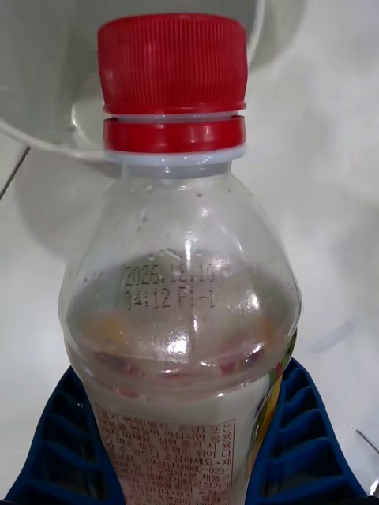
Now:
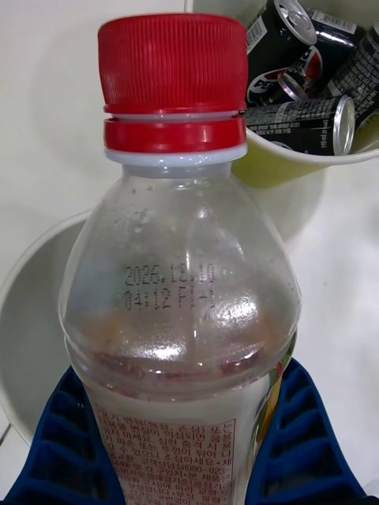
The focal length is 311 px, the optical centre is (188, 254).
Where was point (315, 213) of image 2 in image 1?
[299, 39]
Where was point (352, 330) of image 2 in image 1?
[335, 165]
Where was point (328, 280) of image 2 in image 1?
[311, 112]
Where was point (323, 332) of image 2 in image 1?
[306, 167]
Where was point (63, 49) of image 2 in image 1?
out of view
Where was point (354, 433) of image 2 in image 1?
[335, 274]
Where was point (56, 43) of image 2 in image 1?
out of view
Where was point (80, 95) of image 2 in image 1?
out of view
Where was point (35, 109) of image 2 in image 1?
out of view
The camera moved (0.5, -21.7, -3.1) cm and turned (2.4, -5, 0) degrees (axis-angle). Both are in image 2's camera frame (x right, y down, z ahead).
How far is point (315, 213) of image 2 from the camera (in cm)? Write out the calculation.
Same point in image 1: (299, 39)
Lens distortion: small
Corrected for the turn = (299, 39) rotated by (-2.4, 5, 0) degrees = (327, 51)
Parallax in y = 51 - 213 = -162 px
Pixels from centre = 51 - 254 = -203 px
Depth = (focal length · move down - pixels from centre · move ahead) / parallax = (311 · (-21.7) - (-203) · (-3.1)) / (-162) = (-6748.7 - 629.3) / (-162) = -7378 / (-162) = 45.5 cm
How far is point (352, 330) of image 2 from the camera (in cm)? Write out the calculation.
Same point in image 1: (335, 165)
Lens distortion: small
Corrected for the turn = (335, 165) rotated by (-2.4, 5, 0) degrees = (368, 175)
Parallax in y = 175 - 330 = -155 px
Pixels from centre = 175 - 254 = -79 px
Depth = (focal length · move down - pixels from centre · move ahead) / parallax = (311 · (-21.7) - (-79) · (-3.1)) / (-155) = (-6748.7 - 244.9) / (-155) = -6993.6 / (-155) = 45.1 cm
